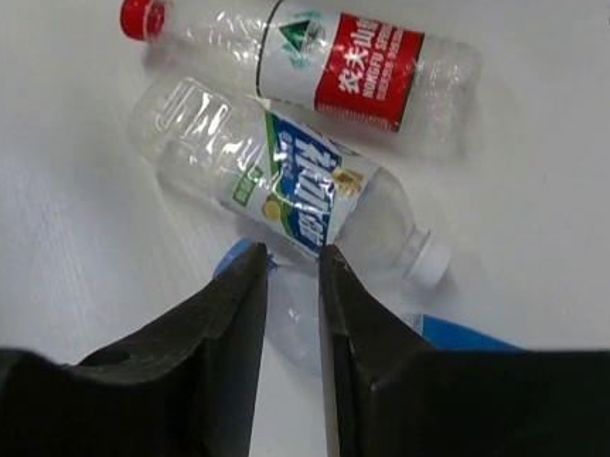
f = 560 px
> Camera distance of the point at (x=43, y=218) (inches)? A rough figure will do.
It's 14in away.
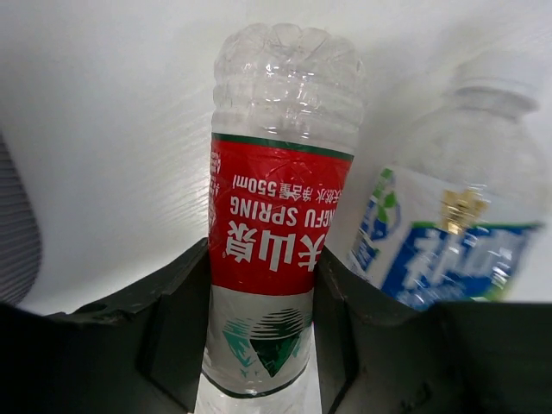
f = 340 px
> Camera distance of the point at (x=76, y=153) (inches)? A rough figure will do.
It's 8in away.
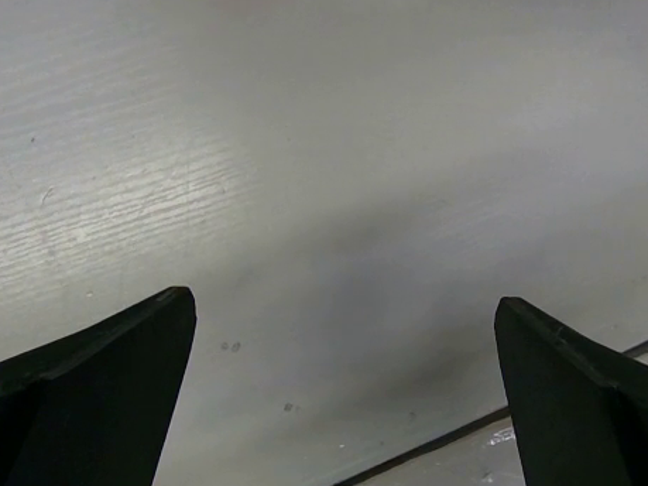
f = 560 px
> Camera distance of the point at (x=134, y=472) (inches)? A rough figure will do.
It's 5in away.
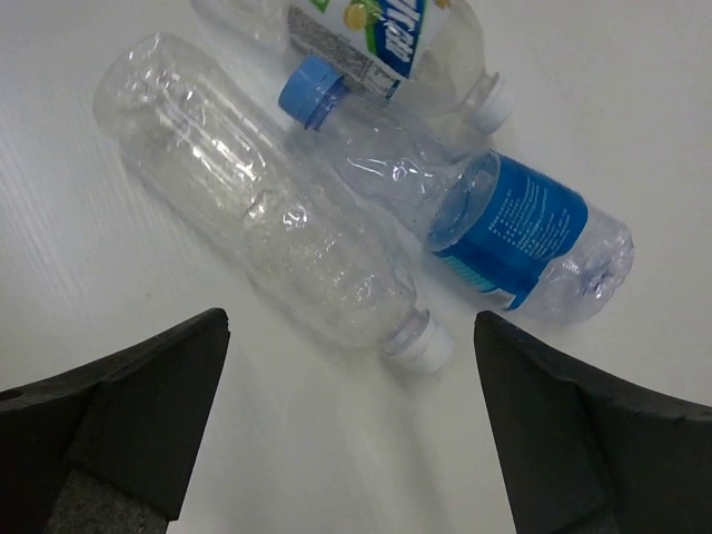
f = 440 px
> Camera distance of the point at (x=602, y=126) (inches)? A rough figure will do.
It's 12in away.
